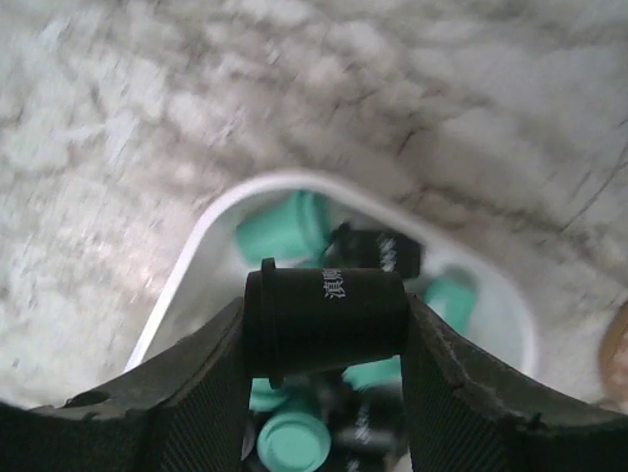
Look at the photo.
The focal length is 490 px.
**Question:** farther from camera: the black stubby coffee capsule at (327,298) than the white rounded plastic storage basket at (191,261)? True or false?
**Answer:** false

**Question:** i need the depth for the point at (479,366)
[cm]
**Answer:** ~8.9 centimetres

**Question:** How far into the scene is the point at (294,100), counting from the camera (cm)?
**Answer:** ~25.6 centimetres

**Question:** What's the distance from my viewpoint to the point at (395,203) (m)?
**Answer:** ~0.262 metres

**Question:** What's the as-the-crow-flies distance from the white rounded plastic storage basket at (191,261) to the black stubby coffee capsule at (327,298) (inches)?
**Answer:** ~3.9 inches

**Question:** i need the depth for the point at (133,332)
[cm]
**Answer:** ~29.1 centimetres

